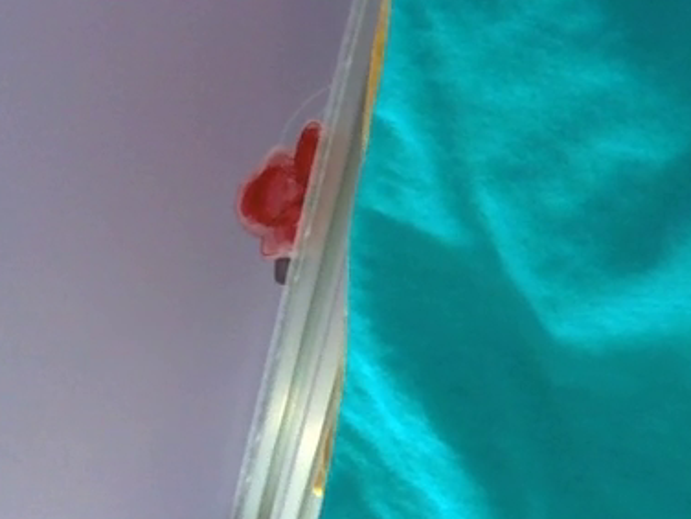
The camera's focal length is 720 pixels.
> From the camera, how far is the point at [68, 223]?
Roughly 251 millimetres.
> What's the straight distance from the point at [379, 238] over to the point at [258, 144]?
Roughly 142 millimetres.
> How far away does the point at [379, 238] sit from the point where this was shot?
Roughly 192 millimetres.
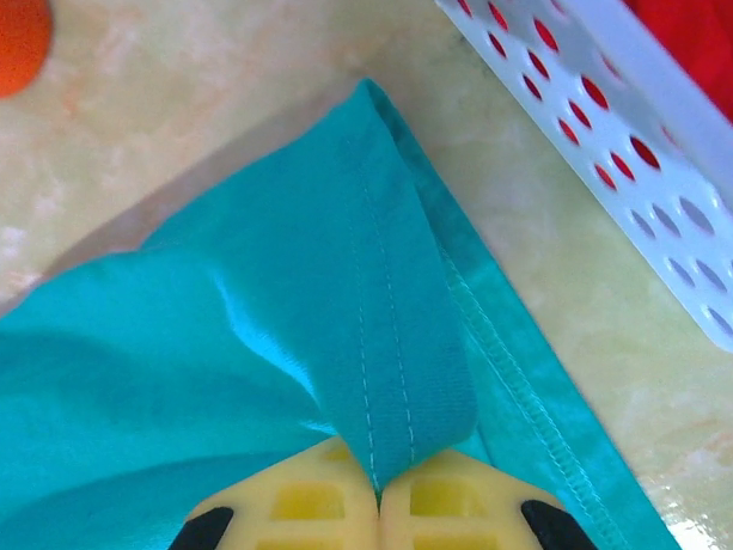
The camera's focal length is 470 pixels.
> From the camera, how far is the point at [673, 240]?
Roughly 102 millimetres.
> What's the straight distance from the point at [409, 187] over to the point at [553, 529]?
Roughly 96 millimetres.
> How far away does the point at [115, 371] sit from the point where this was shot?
Roughly 163 millimetres.
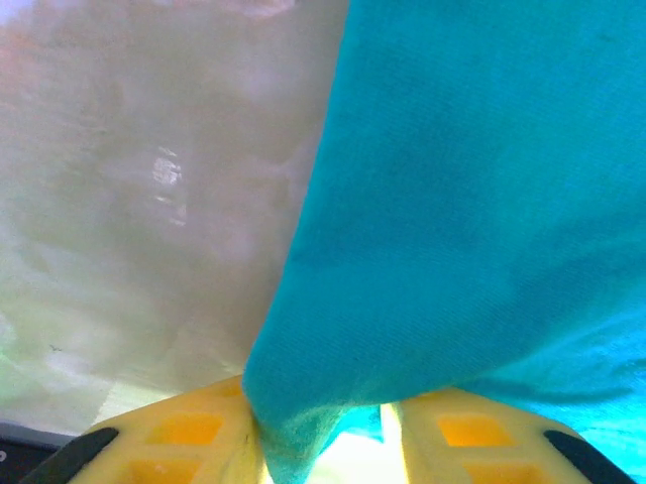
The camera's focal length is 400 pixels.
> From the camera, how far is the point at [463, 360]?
Roughly 71 millimetres.
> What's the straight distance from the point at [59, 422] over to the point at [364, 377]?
Roughly 86 millimetres.
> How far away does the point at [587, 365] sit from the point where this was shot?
Roughly 83 millimetres.
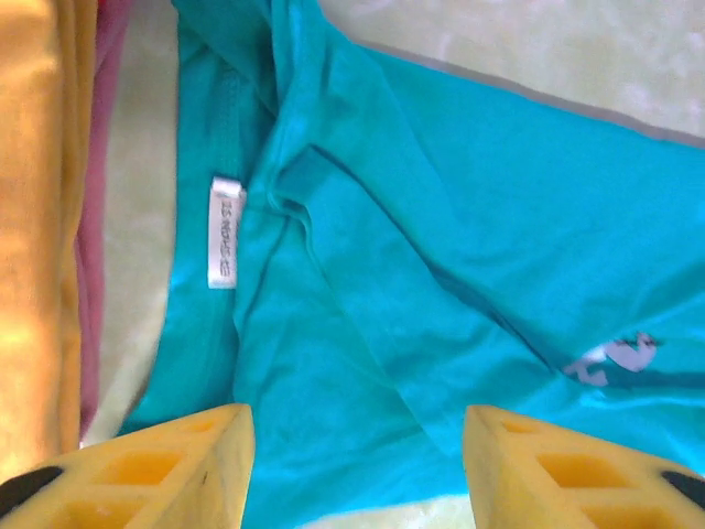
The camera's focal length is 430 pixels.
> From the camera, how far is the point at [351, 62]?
Roughly 156 millimetres.
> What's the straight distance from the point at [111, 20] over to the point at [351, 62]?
Roughly 77 millimetres.
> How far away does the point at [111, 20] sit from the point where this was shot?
Roughly 131 millimetres.
